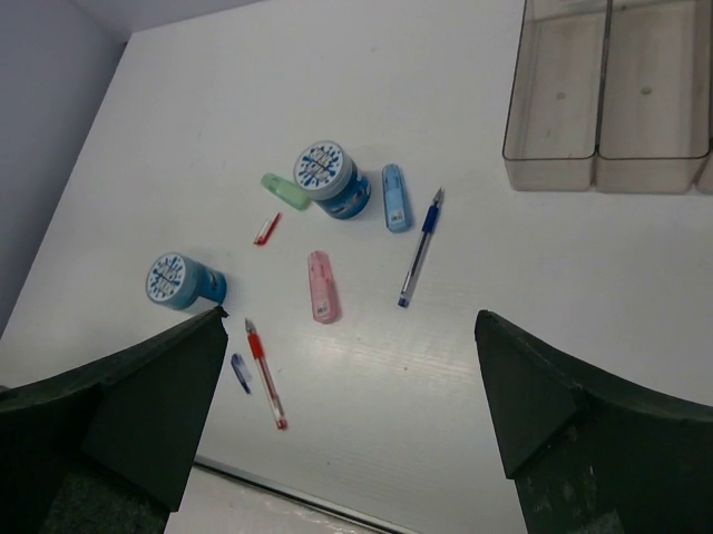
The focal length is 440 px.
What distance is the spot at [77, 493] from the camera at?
7.4 centimetres
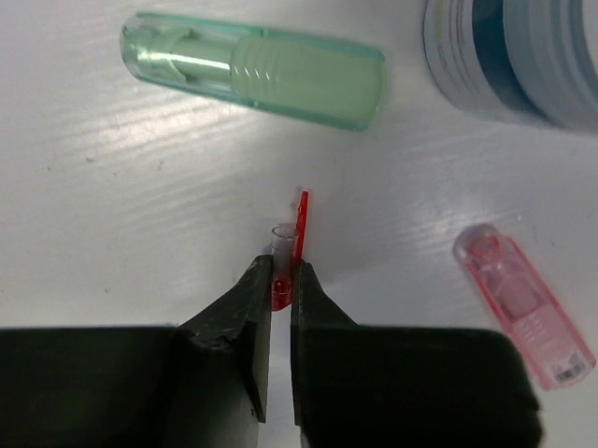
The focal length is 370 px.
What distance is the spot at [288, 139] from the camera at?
13.4 centimetres
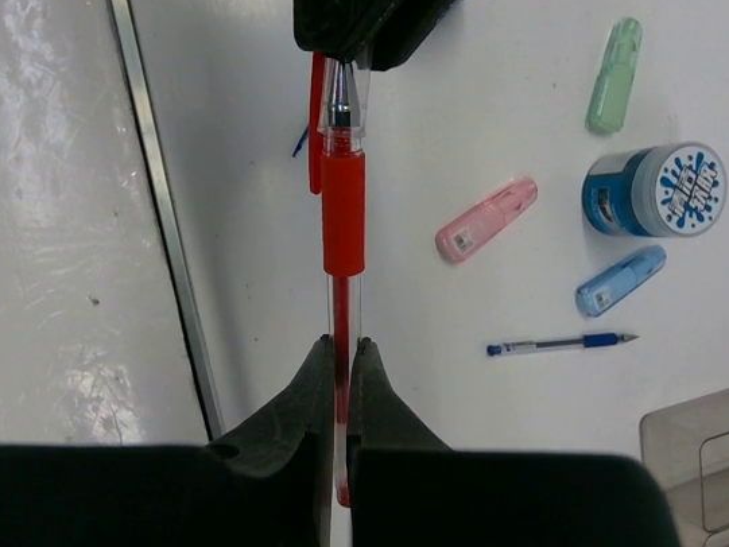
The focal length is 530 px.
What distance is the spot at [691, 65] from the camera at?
42.2 centimetres
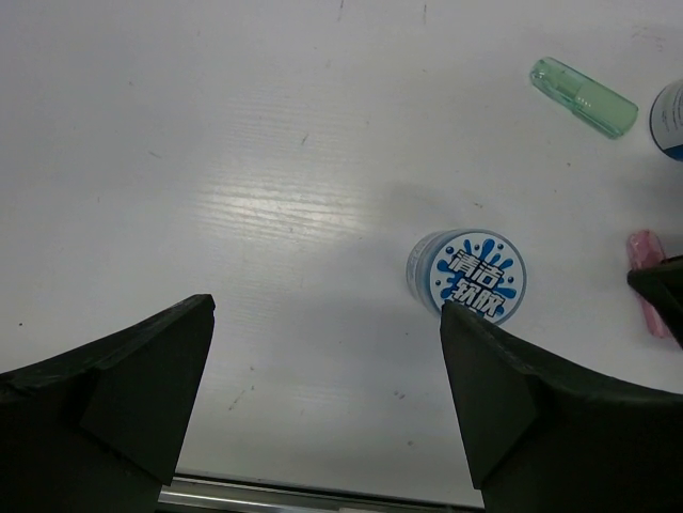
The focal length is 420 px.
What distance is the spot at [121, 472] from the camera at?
8.9 centimetres
